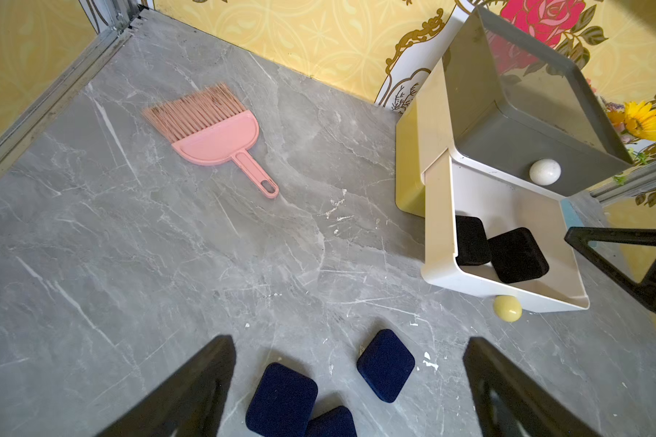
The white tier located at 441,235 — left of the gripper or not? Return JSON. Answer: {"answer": false}
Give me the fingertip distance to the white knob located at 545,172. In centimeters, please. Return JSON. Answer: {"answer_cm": 32}
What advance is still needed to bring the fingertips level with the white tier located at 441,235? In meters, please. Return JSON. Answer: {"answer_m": 0.18}
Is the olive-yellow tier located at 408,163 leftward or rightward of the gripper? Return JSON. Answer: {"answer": "right"}
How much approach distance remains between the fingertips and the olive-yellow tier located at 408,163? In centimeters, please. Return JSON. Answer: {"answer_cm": 34}
